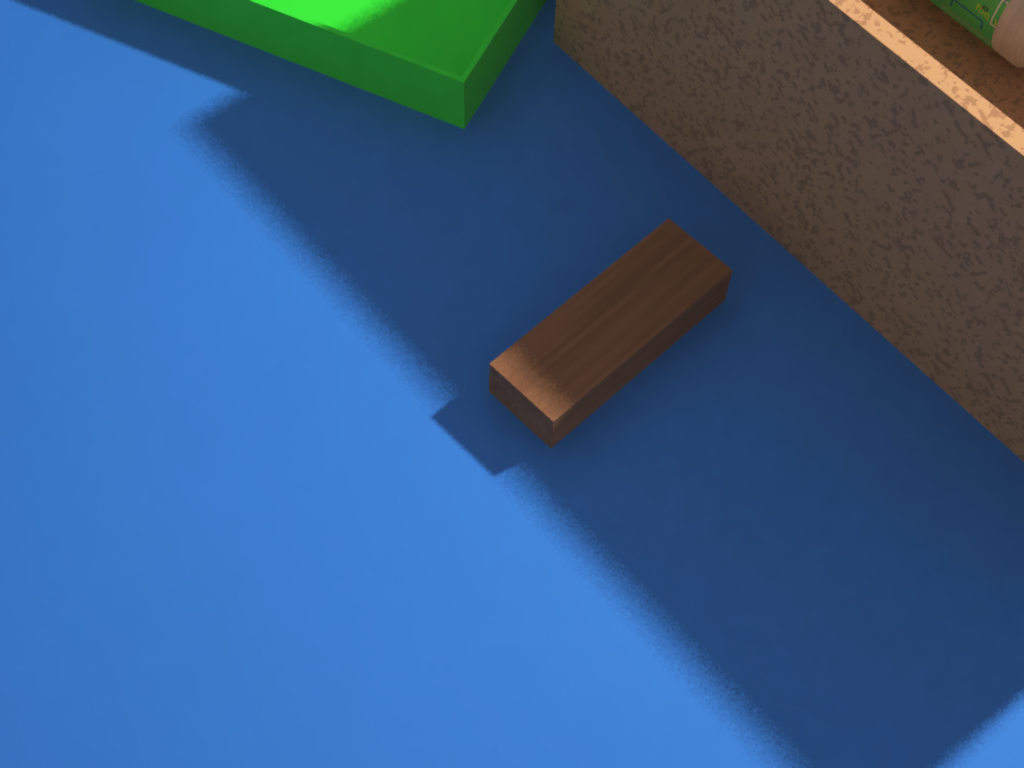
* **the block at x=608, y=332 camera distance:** 0.531 metres
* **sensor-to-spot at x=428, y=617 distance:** 0.498 metres
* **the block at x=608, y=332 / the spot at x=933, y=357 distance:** 0.113 metres
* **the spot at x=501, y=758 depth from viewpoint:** 0.476 metres
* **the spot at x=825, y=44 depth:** 0.486 metres
